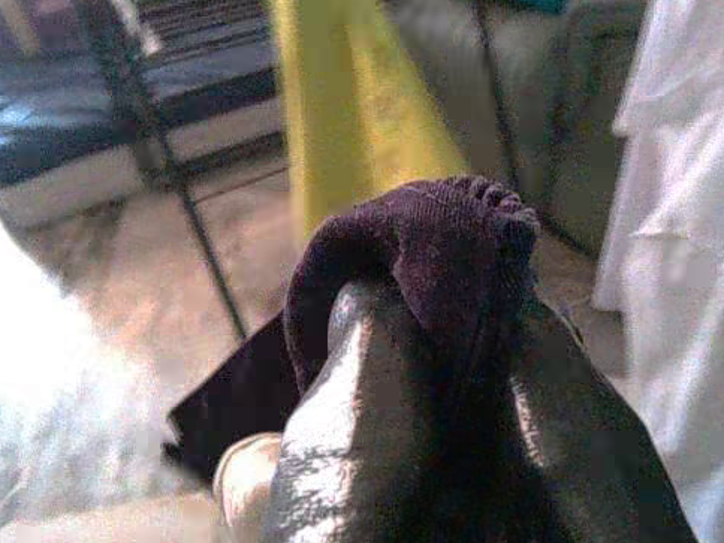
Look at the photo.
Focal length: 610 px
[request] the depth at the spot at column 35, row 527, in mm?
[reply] 924 mm
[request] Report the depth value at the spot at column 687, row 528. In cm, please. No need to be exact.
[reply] 6 cm
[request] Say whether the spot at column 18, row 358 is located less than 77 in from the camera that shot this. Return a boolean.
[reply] True
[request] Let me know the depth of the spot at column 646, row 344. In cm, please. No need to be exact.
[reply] 61 cm
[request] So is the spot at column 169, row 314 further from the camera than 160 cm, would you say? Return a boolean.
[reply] False
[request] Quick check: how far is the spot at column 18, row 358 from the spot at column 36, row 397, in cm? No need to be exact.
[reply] 11 cm
